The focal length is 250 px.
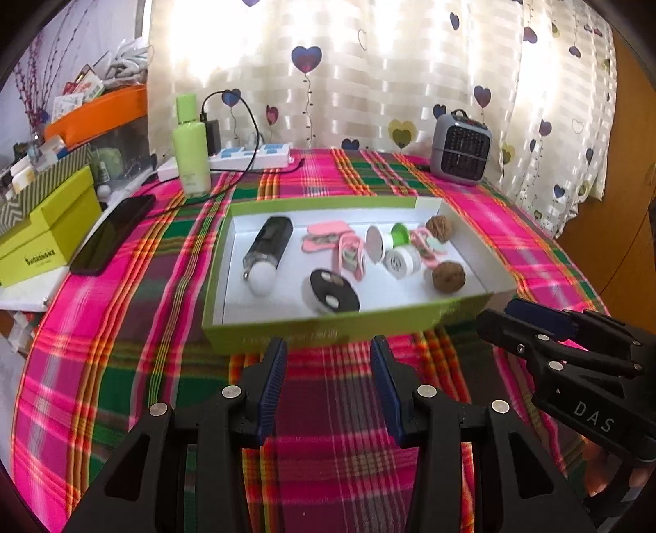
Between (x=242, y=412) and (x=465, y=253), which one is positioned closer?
(x=242, y=412)

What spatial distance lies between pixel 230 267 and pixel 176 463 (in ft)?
0.60

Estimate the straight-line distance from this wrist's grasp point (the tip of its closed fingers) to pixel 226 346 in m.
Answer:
0.07

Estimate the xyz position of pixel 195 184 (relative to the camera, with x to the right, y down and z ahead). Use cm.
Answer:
(-18.8, -13.4, 30.6)

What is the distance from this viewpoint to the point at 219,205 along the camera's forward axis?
11.83 inches

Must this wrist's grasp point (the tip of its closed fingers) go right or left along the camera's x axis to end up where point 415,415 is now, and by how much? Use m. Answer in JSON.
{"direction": "right", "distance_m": 0.029}

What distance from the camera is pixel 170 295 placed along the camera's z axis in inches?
7.46

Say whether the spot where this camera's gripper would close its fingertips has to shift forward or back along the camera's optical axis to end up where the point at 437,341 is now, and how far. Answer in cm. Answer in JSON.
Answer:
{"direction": "forward", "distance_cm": 4.2}

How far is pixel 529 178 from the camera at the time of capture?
62.3 centimetres

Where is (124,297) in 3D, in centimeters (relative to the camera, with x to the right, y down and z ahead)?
(-19.4, 1.8, 18.3)

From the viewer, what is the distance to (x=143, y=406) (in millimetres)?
120

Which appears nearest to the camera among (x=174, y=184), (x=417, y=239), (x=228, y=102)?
(x=417, y=239)

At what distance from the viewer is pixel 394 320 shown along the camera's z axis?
158 mm

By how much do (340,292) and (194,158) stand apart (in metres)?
0.28

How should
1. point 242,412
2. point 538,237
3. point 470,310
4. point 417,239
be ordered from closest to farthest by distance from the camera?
point 242,412 → point 470,310 → point 417,239 → point 538,237

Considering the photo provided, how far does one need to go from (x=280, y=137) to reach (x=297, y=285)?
43.7 cm

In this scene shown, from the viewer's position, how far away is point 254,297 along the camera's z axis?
0.19m

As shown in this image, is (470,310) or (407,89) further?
(407,89)

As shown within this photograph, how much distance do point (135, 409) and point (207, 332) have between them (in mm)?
85

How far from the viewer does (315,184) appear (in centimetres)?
35.5

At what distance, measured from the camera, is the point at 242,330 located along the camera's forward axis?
5.42 inches

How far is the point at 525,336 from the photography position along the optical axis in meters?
0.10

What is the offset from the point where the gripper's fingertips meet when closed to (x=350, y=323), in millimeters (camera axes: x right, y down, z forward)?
(14, -8, 19)

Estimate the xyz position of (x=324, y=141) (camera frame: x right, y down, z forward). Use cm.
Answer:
(-0.7, -30.9, 51.0)

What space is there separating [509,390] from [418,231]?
0.17m

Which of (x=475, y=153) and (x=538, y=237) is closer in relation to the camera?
(x=538, y=237)

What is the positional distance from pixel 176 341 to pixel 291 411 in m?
0.10
